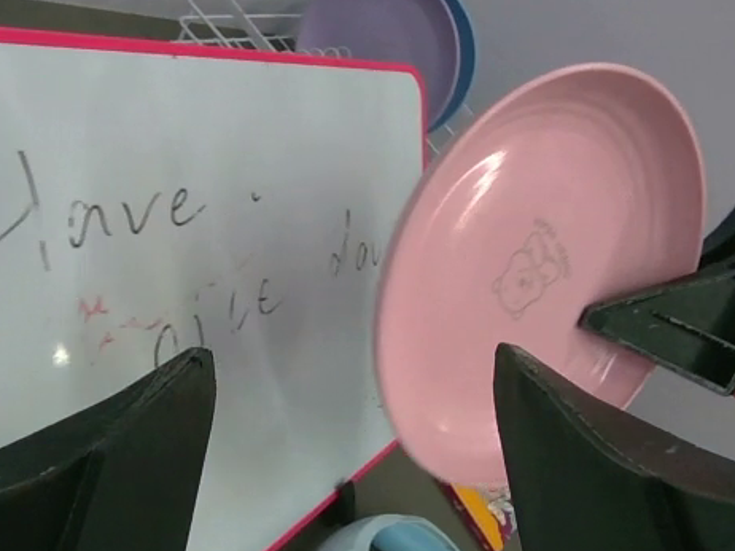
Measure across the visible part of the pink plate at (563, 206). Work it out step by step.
Real span ≈ 19.5 cm
Edges: (447, 479), (622, 67)
Span in pixels = √((622 − 447)² + (479 − 67)²) = 448 px
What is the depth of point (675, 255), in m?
0.325
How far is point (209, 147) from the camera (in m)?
0.314
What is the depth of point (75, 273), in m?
0.259
